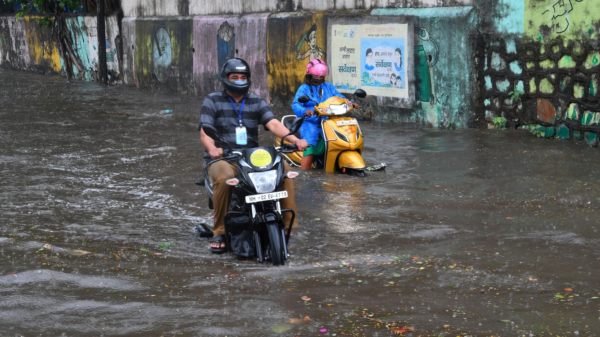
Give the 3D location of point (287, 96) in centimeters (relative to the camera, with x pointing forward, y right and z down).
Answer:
(1432, -28, -152)

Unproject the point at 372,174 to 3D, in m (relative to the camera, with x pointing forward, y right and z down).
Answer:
(8.30, 0.90, 0.08)

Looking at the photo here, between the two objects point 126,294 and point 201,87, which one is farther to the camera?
point 201,87

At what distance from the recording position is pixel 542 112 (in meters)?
9.62

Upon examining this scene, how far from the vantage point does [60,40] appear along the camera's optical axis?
24359 millimetres

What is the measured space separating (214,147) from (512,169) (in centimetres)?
419

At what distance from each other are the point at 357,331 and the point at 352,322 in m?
0.14

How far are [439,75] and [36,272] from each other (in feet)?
25.0

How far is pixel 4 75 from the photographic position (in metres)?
26.2

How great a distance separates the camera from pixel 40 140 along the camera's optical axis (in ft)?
36.9

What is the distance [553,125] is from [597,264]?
5.08 meters

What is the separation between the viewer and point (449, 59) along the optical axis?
1068 cm

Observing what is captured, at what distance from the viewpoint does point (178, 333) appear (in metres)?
3.88

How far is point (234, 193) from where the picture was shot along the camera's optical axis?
217 inches

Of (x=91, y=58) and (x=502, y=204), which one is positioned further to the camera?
(x=91, y=58)

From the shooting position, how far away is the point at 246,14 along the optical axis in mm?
15516

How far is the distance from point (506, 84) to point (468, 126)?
91cm

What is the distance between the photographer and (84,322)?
402cm

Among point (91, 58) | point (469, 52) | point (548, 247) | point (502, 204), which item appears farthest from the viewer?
point (91, 58)

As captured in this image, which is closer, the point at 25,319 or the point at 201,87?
the point at 25,319

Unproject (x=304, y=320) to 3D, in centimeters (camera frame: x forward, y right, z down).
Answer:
(401, 3, 91)

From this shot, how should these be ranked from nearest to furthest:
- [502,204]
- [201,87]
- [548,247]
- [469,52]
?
[548,247], [502,204], [469,52], [201,87]

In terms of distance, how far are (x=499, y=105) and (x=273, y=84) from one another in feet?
19.0
